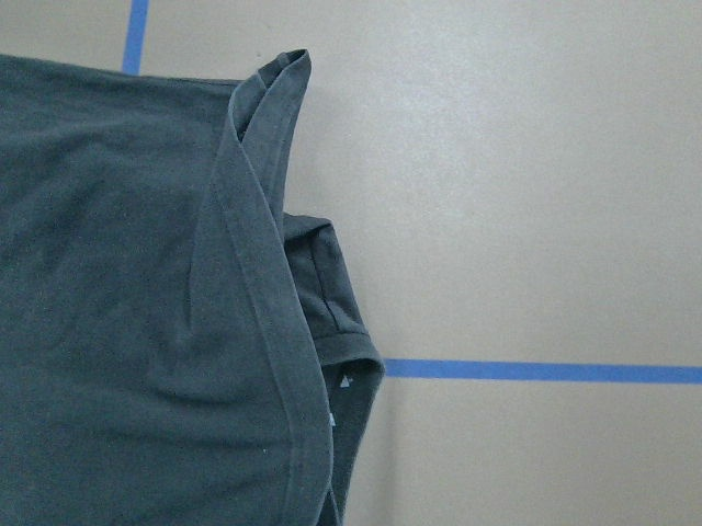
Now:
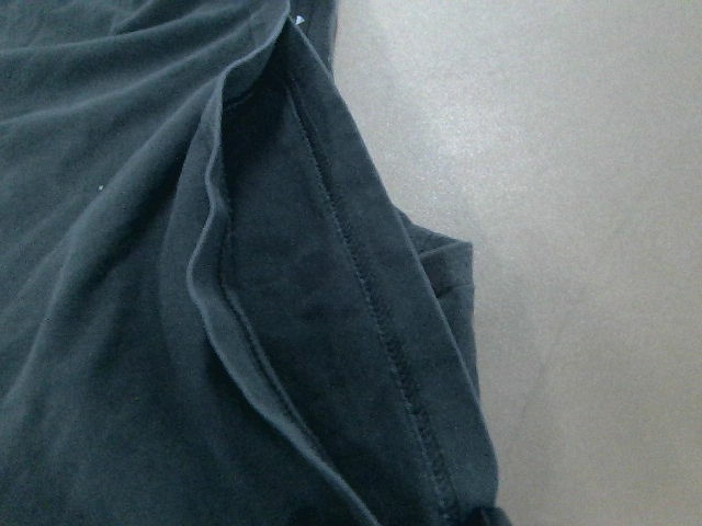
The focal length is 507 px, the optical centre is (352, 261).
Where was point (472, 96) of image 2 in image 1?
out of view
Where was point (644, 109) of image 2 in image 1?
out of view
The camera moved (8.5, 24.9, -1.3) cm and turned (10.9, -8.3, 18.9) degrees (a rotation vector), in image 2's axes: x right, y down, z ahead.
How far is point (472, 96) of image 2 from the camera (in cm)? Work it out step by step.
In image 1: out of view, so can't triangulate
Depth ≈ 21.7 cm
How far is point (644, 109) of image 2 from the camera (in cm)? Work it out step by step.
In image 1: out of view, so can't triangulate
Depth ≈ 20.3 cm
